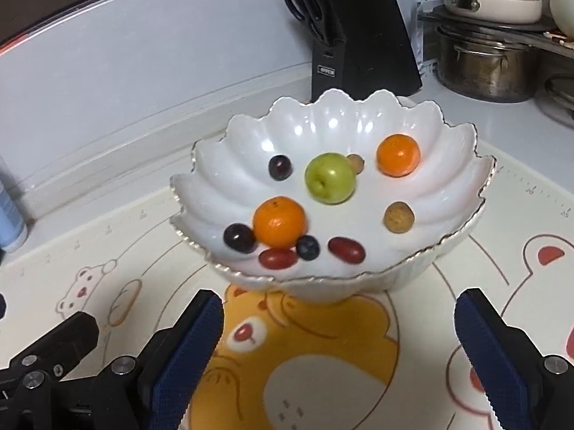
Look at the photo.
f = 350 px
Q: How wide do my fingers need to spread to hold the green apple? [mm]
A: 46mm.
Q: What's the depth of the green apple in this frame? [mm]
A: 319mm.
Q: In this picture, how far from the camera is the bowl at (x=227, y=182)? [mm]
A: 356mm.
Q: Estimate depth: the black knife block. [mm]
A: 469mm.
